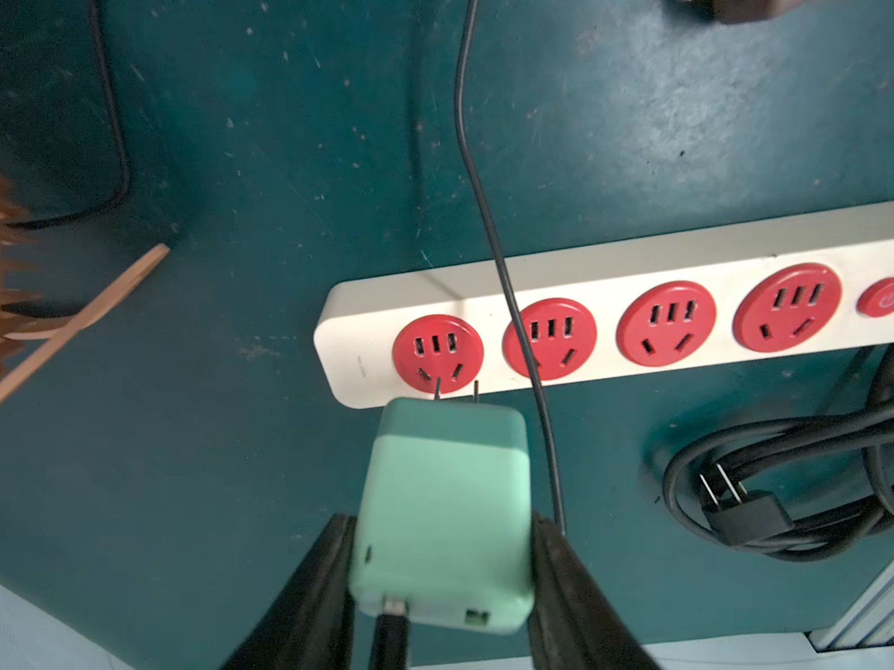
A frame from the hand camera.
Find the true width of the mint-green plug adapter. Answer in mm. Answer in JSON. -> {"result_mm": 38}
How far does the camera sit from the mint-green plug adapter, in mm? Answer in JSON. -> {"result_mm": 80}
